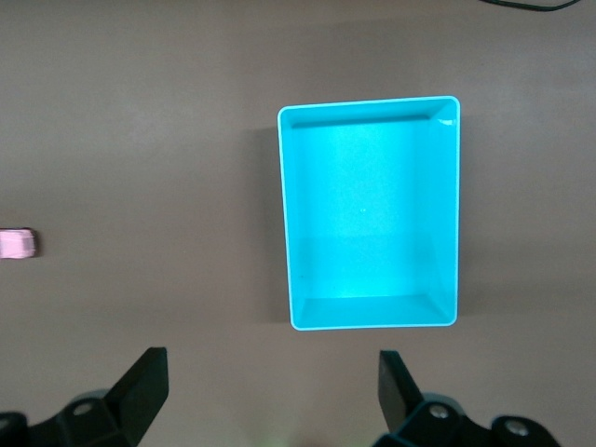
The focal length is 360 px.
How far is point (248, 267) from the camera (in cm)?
63.7
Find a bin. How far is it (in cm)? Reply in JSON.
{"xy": [370, 214], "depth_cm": 61.1}
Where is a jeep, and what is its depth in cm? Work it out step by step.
Position in the image: (19, 245)
Edge pixels: (19, 228), (19, 259)
Size in pixels = 259 − 228 = 31 px
Actual size ≈ 5.6 cm
Depth = focal length × actual size ÷ size in pixels = 360 × 5.6 ÷ 31 = 65.0 cm
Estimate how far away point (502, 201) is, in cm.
59.5
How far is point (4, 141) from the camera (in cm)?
62.6
